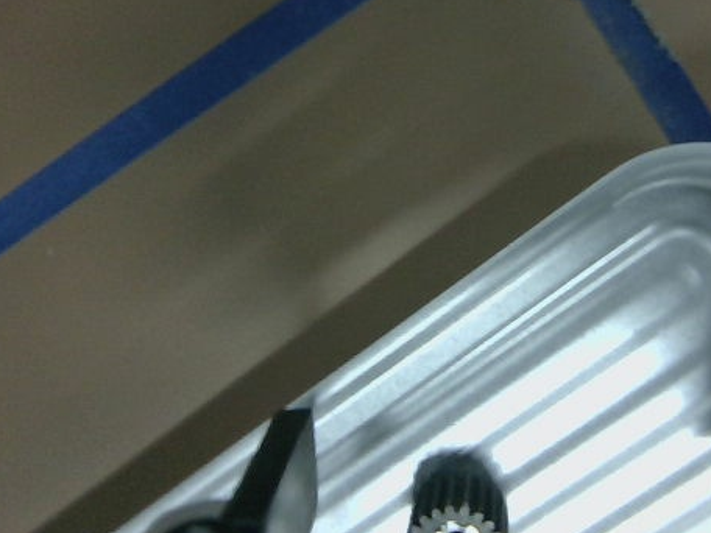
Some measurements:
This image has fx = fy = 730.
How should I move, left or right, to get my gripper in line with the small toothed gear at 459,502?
left
